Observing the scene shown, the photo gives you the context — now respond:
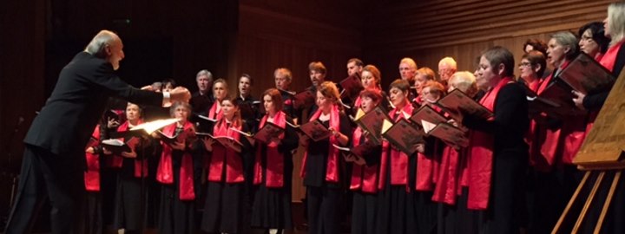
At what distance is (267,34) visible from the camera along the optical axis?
872 centimetres

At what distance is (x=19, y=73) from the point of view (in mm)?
7504

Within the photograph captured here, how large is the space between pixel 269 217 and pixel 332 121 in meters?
0.95

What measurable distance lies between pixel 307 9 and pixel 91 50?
496 centimetres

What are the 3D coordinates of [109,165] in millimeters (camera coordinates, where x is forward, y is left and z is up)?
(6586, 1711, -414)

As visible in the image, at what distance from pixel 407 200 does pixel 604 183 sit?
2.08 metres

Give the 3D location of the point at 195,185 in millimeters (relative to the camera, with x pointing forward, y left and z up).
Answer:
(6285, 940, -549)

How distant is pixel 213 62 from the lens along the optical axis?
8.59m

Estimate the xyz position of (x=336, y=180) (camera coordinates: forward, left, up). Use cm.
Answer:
(563, -17, -46)

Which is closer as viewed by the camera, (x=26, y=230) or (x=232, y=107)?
(x=26, y=230)

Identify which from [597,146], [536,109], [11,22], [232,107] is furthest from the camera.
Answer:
[11,22]

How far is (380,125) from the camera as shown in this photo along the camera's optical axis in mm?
5059

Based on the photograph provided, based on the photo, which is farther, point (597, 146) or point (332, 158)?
point (332, 158)

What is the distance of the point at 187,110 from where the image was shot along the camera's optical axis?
6277mm

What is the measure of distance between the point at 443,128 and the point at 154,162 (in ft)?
10.2

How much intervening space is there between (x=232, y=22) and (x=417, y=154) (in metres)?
3.94

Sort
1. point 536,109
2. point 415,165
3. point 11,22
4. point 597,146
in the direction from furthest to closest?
1. point 11,22
2. point 415,165
3. point 536,109
4. point 597,146

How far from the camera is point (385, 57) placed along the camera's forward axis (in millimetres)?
9289

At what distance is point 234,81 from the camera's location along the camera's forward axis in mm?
8406

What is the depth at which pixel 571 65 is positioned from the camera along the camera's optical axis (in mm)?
3475

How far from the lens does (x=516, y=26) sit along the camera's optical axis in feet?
25.6

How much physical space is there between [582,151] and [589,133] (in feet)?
0.26
